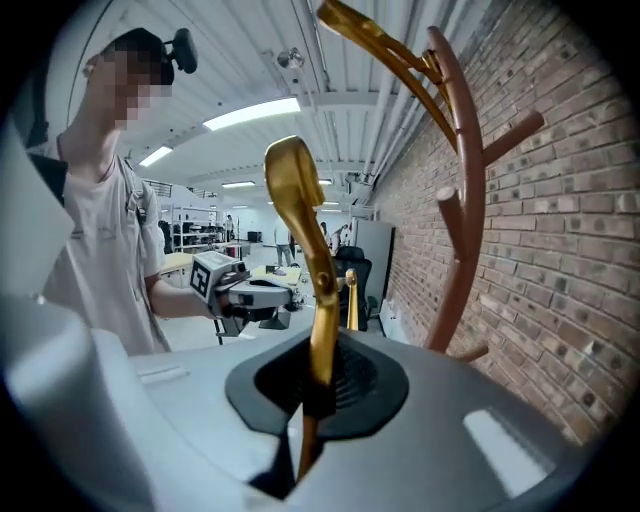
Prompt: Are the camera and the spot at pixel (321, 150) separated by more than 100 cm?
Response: yes

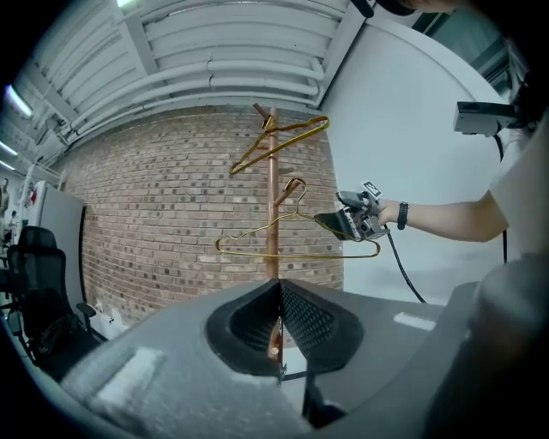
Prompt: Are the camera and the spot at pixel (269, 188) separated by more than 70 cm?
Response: no

